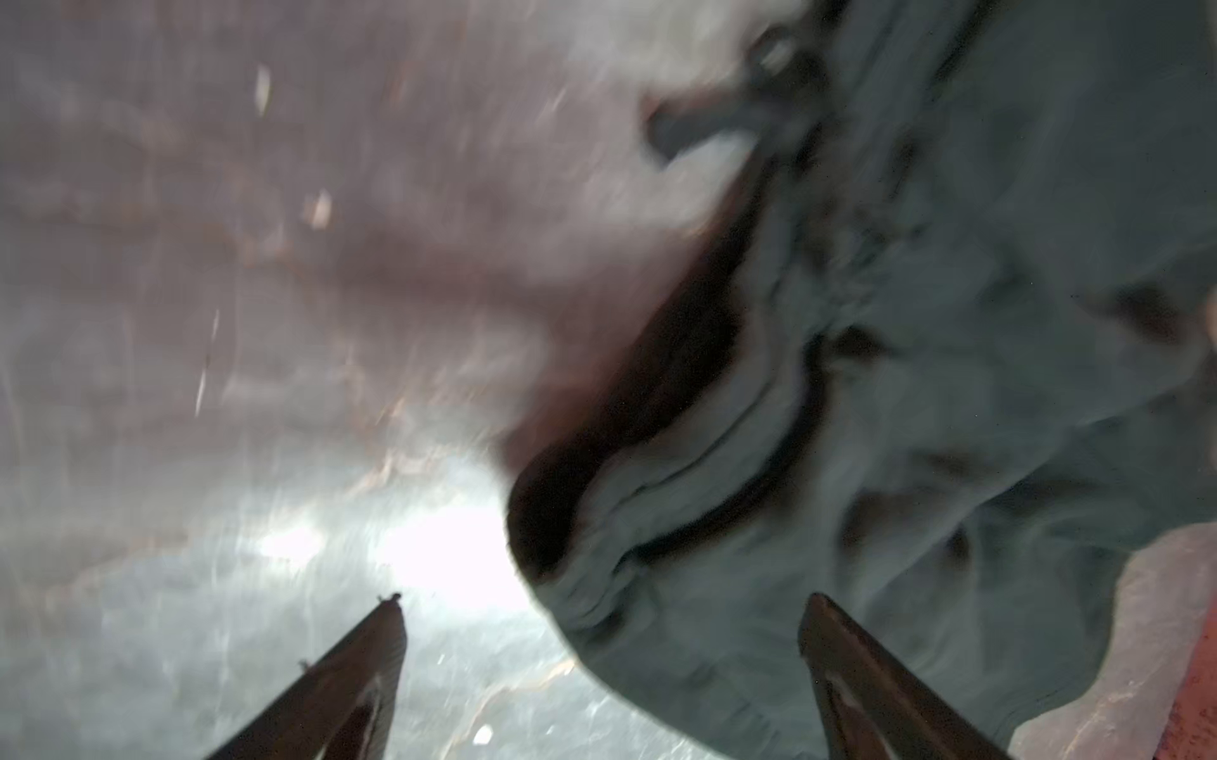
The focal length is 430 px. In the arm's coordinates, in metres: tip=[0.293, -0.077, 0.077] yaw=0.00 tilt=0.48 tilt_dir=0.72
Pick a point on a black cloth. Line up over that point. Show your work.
Black cloth: at (902, 418)
Going straight down, the gripper lands at: (532, 499)
Gap right in the picture ≈ 0.151 m
Gap up in the picture ≈ 0.022 m
Picture right, in the arm's axes = (cos(yaw), sin(yaw)) = (cos(0.00), sin(0.00)) = (1.000, 0.000)
Picture up, in the arm's axes = (-sin(yaw), cos(yaw)) = (0.000, 1.000)
Move = gap right × picture right + gap up × picture up = 0.151 × (1.000, 0.000) + 0.022 × (0.000, 1.000) = (0.151, 0.022) m
Target = tip + move = (0.293, -0.077) + (0.151, 0.022) = (0.444, -0.055) m
Length of the move = √(0.151² + 0.022²) = 0.153 m
Lined up before the move (within 0.02 m)? 0.153 ≥ 0.02, so no
